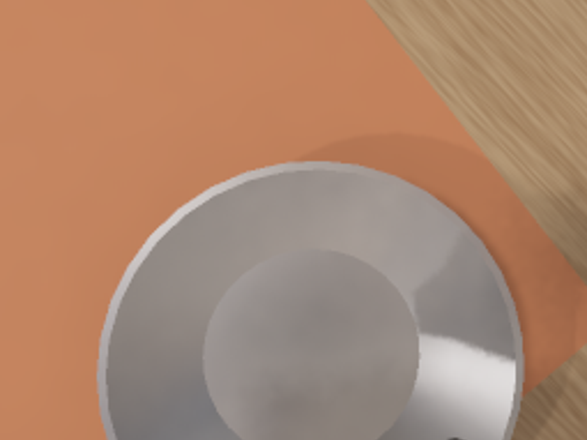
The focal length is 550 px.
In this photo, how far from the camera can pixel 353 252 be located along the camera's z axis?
212mm

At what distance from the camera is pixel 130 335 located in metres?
0.20

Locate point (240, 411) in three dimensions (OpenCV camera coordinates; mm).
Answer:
(-20, 75, 216)

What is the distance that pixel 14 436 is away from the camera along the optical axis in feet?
0.72

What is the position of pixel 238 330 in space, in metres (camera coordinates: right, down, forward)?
(-0.021, 0.043, 0.214)

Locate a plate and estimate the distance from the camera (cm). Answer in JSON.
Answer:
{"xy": [309, 337], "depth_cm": 21.5}

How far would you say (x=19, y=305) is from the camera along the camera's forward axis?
0.21 metres

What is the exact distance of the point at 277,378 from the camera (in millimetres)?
216

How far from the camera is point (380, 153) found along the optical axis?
0.21 metres

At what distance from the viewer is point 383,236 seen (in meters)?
0.21

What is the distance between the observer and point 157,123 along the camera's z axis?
0.21 metres
